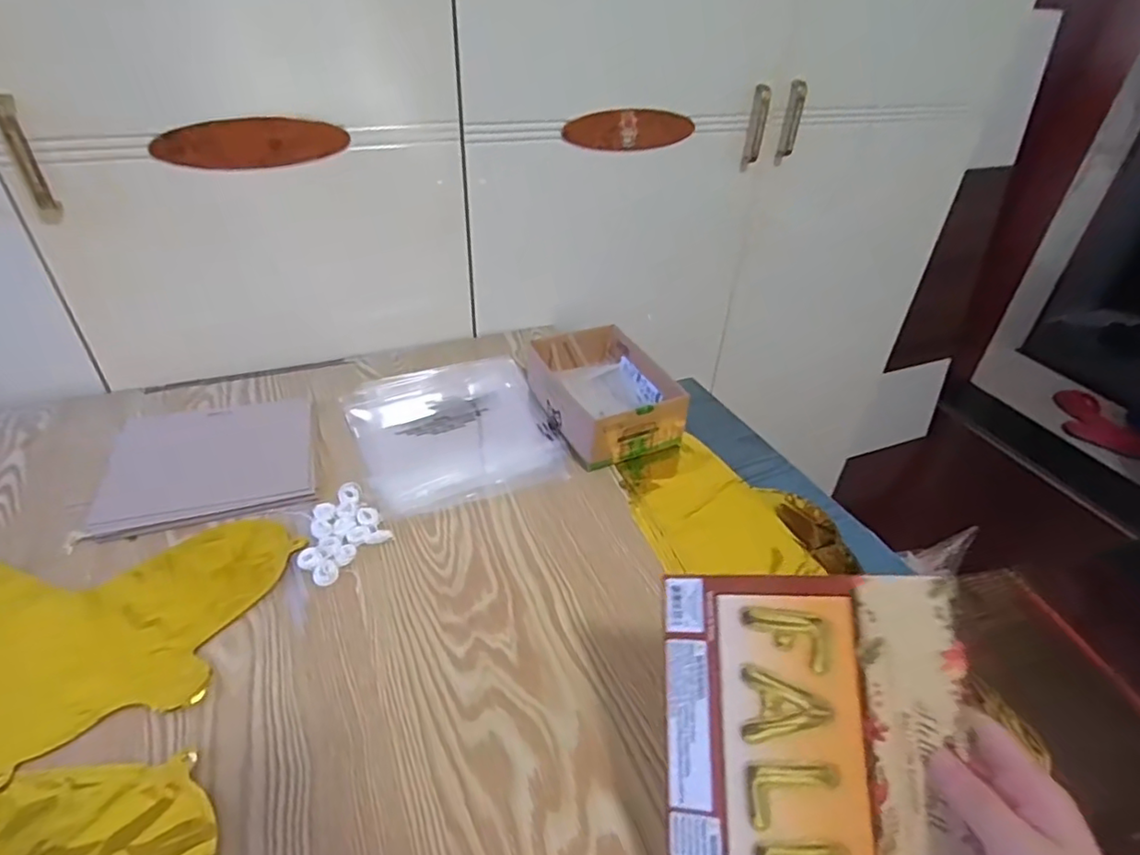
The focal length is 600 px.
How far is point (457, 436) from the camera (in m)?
0.693
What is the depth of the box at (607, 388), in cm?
70.9
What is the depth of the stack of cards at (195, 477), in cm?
63.0
